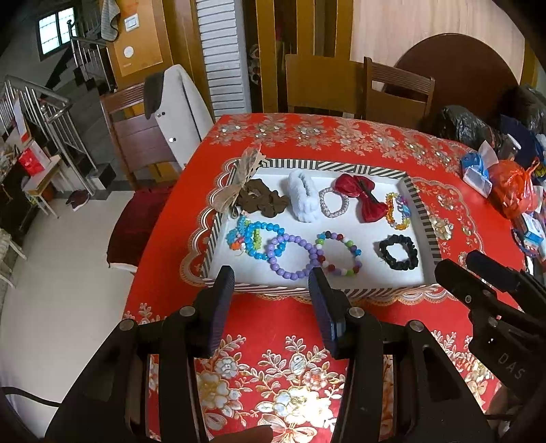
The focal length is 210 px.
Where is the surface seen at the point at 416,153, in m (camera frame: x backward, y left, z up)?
(-0.444, -0.393, 0.186)

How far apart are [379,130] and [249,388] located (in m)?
0.657

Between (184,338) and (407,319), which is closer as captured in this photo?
(184,338)

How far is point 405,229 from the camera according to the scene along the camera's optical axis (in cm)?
30.0

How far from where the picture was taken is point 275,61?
2.561 ft

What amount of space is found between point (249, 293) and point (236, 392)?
12.9 centimetres

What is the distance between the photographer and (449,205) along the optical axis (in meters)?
0.333

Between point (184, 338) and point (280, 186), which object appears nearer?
point (184, 338)

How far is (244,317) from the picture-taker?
23.8cm

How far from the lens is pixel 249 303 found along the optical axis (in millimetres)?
250

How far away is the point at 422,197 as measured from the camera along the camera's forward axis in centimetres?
34.7

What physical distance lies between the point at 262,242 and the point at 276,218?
46 millimetres

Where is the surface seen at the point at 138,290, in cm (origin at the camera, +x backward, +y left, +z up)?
(-25.8, 19.8, -10.1)

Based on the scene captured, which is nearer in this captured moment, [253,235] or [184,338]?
[184,338]

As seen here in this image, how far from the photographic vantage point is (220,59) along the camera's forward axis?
769 mm

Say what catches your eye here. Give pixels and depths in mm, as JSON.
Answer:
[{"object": "striped tray", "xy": [361, 292], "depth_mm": 223}]

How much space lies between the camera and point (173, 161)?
836mm

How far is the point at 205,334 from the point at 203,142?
0.501 metres
